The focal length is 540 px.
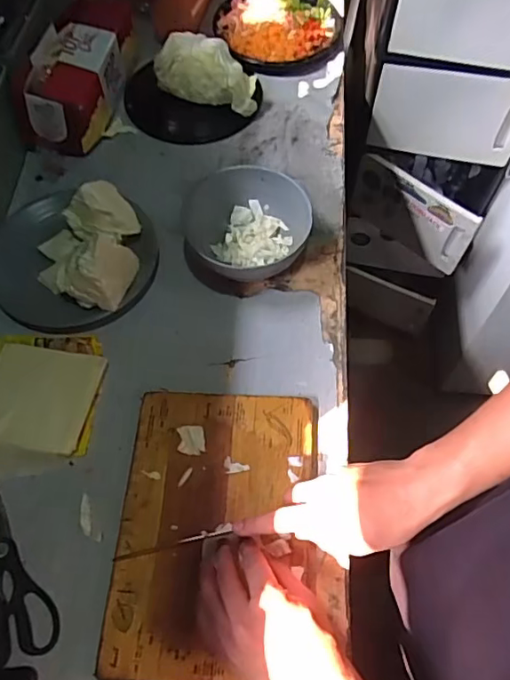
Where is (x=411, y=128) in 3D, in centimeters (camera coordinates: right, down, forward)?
(31.2, -41.7, 107.6)

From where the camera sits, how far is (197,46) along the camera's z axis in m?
0.838

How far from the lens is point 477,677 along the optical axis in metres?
0.382

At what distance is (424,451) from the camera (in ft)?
1.621

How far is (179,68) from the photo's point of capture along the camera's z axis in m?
0.848

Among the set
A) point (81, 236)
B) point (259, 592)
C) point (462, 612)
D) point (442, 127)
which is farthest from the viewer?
point (442, 127)

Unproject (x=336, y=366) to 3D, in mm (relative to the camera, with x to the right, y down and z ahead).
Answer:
(102, 34, 667)

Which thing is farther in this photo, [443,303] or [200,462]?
[443,303]

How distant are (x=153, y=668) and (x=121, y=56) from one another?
88.6cm

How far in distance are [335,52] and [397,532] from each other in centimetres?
85.8

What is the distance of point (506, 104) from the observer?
1022 millimetres

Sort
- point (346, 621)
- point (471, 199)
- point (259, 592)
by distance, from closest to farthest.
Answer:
point (259, 592) → point (346, 621) → point (471, 199)

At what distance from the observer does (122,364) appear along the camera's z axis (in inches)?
26.49

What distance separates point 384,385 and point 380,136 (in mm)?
800

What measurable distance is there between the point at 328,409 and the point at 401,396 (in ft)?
3.569

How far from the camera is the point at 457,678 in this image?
1.347 feet

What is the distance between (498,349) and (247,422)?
0.990 metres

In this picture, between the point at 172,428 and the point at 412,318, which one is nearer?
the point at 172,428

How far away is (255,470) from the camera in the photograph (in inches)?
23.26

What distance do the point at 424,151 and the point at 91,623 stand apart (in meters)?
1.040

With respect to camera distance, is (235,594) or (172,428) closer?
(235,594)

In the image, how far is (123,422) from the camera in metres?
0.643

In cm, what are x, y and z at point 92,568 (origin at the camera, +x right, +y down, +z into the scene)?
(-16.8, 23.8, 55.5)
